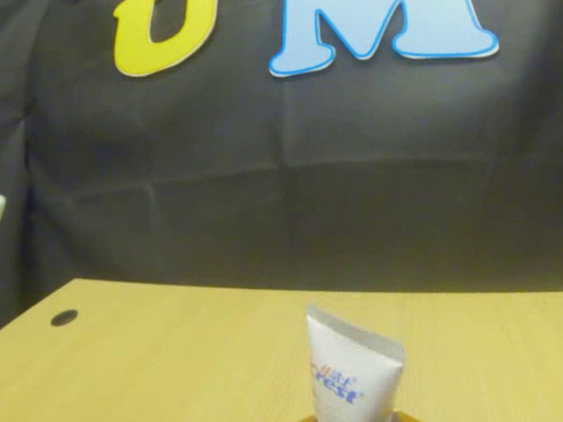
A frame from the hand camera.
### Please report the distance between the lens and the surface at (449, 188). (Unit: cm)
approx. 46.7 centimetres

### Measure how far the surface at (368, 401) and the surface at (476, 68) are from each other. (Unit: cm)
approx. 52.3 centimetres

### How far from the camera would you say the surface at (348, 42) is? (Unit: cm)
approx. 49.2 centimetres

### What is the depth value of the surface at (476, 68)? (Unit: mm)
approx. 417 millimetres

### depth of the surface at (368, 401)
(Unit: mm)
approx. 88 millimetres

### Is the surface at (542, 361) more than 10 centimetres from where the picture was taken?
yes

